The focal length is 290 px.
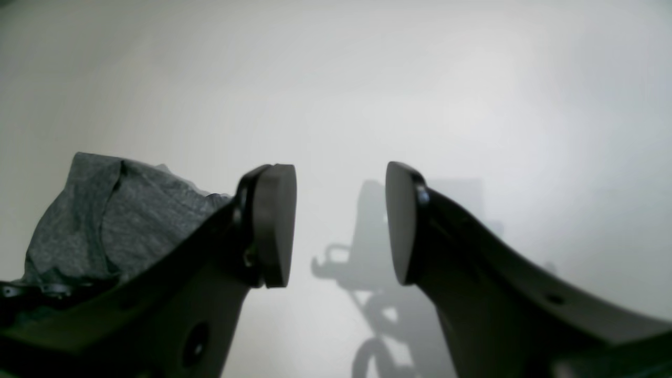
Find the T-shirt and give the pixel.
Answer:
(105, 220)

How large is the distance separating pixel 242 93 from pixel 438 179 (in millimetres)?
206

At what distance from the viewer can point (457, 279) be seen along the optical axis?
2.83 inches

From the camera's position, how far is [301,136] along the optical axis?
26.7 cm

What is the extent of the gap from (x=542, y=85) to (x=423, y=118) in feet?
0.347

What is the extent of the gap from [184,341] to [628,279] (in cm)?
28.4

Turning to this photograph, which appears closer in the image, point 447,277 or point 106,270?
point 447,277

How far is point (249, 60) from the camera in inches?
11.85

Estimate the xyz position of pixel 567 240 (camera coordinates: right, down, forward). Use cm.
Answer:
(17.4, 3.8, 21.5)

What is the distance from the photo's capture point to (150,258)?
9.58 inches

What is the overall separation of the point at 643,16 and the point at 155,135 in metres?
0.479

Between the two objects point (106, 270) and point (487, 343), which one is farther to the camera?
point (106, 270)

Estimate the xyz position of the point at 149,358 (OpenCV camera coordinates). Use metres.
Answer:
(-0.034, 0.031, 0.052)

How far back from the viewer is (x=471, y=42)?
0.880 feet

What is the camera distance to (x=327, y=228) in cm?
23.9

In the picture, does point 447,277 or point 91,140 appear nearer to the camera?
point 447,277

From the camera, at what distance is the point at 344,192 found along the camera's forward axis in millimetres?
246

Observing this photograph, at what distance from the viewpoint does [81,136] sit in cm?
30.9
